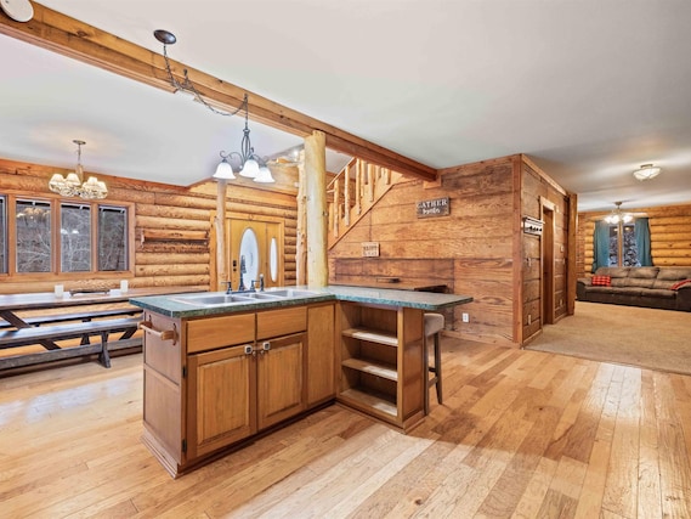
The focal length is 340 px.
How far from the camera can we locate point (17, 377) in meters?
3.34

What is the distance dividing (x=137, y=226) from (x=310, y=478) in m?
5.62

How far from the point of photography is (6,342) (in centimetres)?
317

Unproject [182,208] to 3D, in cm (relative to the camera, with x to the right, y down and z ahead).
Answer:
(-314, -98, 648)

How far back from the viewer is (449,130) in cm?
373

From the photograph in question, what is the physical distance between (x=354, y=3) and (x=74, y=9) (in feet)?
5.05

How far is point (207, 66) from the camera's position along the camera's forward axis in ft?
7.91

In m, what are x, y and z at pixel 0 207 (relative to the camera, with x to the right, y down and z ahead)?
(-5.02, -0.76, 4.78)

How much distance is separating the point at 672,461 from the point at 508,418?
886 millimetres

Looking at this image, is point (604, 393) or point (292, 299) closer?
point (292, 299)

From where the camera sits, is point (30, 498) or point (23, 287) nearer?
point (30, 498)

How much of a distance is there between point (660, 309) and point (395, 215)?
692cm

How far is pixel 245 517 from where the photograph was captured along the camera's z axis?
1607 mm

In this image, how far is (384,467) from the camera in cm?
202

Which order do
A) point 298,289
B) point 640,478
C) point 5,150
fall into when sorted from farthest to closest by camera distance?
point 5,150 → point 298,289 → point 640,478

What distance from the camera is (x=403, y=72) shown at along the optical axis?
255 cm

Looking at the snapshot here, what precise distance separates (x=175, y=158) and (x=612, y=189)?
26.2 ft

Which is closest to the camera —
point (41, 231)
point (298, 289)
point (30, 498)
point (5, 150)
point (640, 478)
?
point (30, 498)

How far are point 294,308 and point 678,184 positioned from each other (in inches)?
310

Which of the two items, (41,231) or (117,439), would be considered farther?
(41,231)

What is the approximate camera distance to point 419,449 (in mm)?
2231

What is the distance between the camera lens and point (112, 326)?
153 inches

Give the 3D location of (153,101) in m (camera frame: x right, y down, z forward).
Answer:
(-1.73, -1.42, 3.02)
